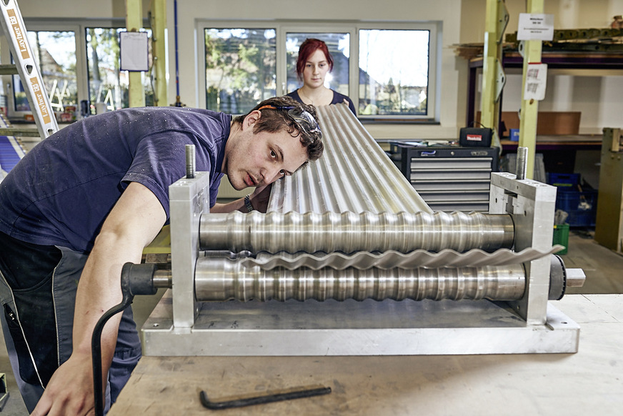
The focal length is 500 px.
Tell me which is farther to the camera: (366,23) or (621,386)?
(366,23)

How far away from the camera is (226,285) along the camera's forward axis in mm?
693

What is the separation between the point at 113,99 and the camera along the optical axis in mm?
4910

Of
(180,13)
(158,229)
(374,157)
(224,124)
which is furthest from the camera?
(180,13)

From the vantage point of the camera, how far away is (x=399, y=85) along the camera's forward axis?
4.95m

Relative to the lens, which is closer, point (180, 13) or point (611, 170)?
point (611, 170)

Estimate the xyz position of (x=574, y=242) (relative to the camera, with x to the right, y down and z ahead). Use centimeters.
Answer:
(203, 27, 388)

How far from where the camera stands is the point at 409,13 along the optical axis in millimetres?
4656

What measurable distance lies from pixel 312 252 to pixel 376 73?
4.43 meters

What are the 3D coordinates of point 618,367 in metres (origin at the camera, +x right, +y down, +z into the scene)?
(0.42, 0.22, 0.69)

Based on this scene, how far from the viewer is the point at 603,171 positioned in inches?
148

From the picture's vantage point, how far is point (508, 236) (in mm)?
755

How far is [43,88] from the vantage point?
211 cm

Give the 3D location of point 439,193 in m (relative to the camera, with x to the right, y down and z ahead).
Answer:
(0.79, -0.09, 3.09)

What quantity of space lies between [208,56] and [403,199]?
420 cm

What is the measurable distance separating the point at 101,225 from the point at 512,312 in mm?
835

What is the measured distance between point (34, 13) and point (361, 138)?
167 inches

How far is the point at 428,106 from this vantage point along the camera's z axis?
496 cm

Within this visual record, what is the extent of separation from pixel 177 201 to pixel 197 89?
436 centimetres

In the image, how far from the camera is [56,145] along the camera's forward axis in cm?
107

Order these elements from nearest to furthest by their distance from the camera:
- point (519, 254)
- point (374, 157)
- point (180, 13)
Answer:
point (519, 254) < point (374, 157) < point (180, 13)

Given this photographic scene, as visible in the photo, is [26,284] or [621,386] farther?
[26,284]

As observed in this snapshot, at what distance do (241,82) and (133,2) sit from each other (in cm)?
228
